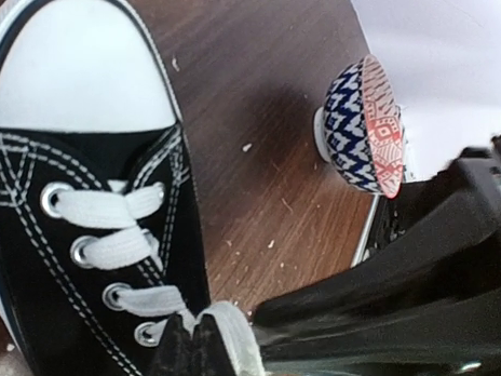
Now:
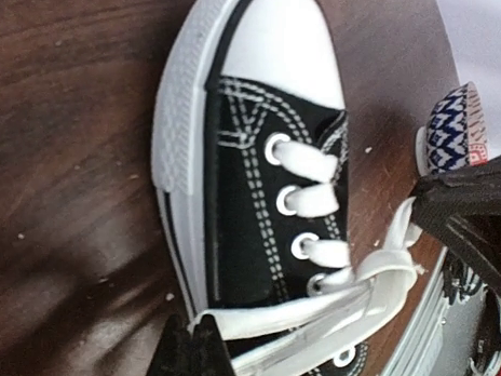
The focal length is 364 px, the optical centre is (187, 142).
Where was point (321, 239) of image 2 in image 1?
[135, 288]
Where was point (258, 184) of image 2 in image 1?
[43, 240]
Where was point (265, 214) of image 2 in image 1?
[60, 270]
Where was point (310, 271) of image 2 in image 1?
[132, 322]
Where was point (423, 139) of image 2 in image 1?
[321, 122]
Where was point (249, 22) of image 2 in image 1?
[17, 56]
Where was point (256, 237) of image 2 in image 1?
[57, 293]
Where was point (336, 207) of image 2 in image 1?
[149, 251]
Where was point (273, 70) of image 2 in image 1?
[46, 109]
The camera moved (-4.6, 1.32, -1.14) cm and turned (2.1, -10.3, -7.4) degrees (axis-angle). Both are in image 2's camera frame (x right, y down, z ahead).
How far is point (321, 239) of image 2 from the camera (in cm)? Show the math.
In image 1: (135, 288)
Lens distortion: too large to triangulate
Depth by eye ≈ 11.0 cm
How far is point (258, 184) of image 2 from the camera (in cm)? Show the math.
In image 1: (43, 240)
Lens distortion: too large to triangulate
Depth by eye ≈ 10.5 cm
